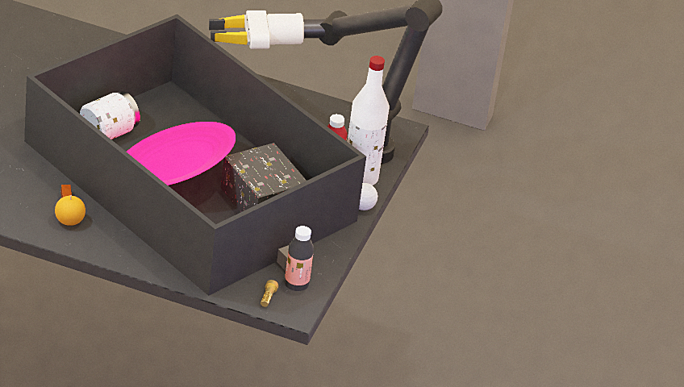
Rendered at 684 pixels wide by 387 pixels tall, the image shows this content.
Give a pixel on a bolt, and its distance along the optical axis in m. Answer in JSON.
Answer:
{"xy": [269, 292], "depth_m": 4.795}

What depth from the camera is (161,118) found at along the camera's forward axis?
205.71 inches

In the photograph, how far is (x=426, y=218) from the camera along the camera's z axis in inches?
245.87

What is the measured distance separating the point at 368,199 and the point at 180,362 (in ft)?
2.989

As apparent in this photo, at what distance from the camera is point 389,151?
5.172 metres

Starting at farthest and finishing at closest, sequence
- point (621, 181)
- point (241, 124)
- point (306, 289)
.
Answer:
point (621, 181)
point (241, 124)
point (306, 289)

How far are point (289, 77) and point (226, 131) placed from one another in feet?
5.245

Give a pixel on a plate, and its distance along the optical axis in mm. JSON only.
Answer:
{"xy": [184, 150], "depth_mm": 5086}

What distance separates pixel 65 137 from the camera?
4984 mm

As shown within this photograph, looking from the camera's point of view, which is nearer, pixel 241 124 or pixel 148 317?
pixel 241 124

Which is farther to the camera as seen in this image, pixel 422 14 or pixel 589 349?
pixel 589 349

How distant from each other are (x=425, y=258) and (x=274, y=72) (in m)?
0.834

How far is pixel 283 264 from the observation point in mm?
4880

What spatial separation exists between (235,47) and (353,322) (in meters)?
1.145

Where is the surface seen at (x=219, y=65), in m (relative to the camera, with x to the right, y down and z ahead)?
(-0.259, -0.271, 5.175)

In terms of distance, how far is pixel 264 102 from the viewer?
16.735 feet

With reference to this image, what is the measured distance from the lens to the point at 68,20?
215.50 inches

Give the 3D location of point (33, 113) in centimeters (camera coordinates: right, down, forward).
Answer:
(-63.7, -16.6, 504.5)

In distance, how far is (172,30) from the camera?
5.242m
